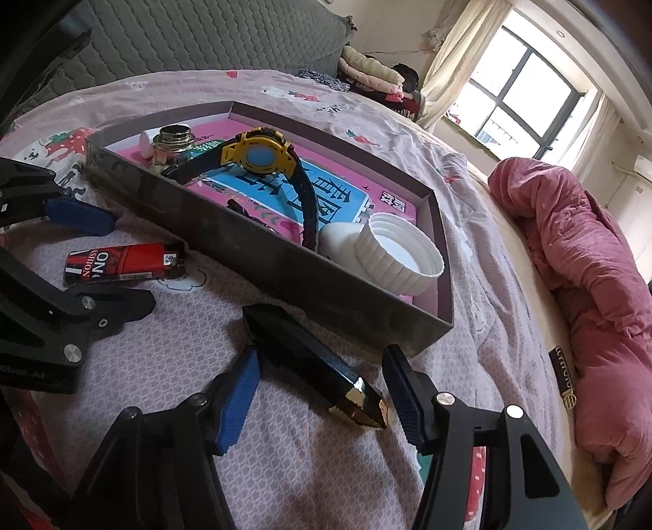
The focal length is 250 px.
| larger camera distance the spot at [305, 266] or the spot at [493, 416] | the spot at [305, 266] |
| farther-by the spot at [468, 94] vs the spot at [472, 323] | 1.952 m |
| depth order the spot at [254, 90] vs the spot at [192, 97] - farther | the spot at [254, 90] |
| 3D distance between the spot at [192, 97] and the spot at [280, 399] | 0.485 m |
